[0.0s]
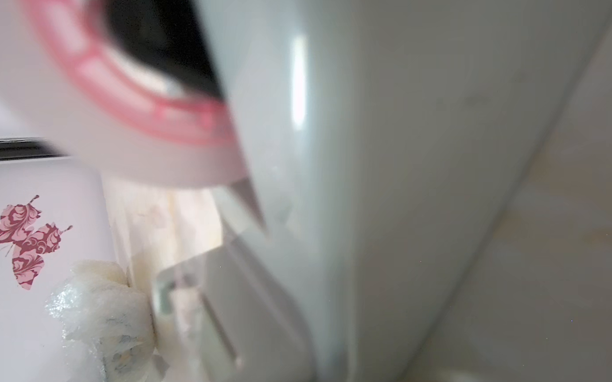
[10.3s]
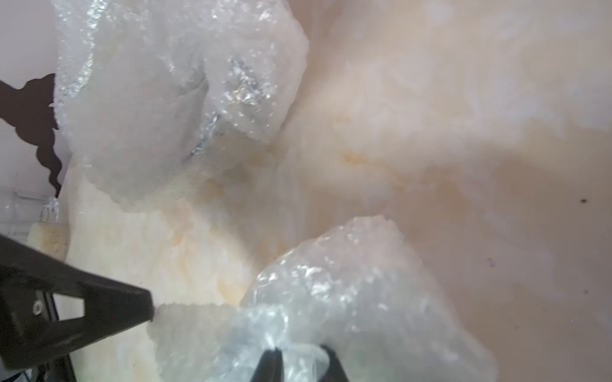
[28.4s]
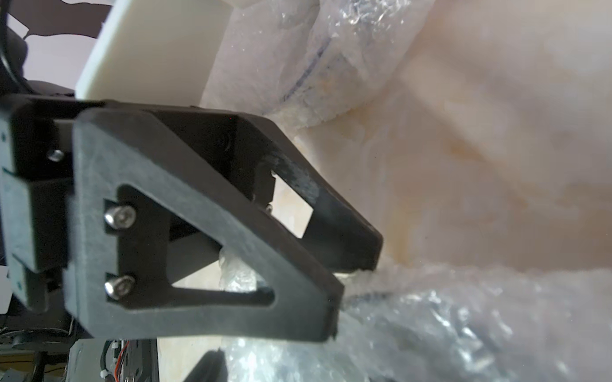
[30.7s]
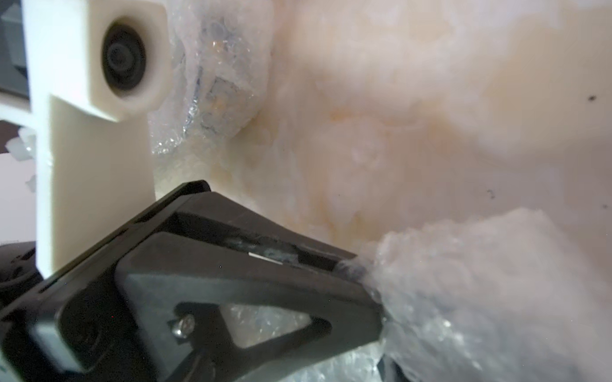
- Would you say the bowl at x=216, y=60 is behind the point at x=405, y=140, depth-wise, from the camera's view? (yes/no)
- yes
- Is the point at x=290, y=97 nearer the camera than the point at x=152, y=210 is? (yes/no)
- no
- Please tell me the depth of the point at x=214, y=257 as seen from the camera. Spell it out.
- ten centimetres
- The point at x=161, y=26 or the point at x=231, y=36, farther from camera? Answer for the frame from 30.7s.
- the point at x=231, y=36
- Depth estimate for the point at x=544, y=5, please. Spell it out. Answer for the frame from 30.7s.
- eleven centimetres
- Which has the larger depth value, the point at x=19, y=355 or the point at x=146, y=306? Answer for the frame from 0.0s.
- the point at x=19, y=355
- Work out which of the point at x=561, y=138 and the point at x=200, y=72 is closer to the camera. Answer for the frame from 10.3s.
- the point at x=561, y=138
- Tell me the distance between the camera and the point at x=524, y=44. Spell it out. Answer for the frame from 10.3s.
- fourteen centimetres
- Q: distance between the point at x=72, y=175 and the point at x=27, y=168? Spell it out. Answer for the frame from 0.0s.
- eight centimetres
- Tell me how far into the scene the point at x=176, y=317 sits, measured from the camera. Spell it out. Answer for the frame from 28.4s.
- eight centimetres
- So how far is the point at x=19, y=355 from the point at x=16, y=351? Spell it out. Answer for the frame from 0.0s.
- one centimetre
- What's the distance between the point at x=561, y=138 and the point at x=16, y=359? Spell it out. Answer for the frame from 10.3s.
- twenty-seven centimetres
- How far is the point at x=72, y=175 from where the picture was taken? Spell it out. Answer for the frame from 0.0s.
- seventy-one centimetres
